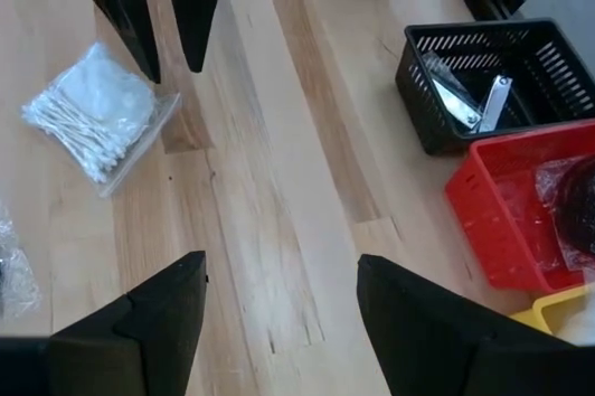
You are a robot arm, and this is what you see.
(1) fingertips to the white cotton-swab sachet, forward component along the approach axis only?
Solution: 18.9 cm
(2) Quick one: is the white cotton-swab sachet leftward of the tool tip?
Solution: Yes
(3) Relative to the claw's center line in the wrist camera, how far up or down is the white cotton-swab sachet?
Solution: Up: 2.5 cm
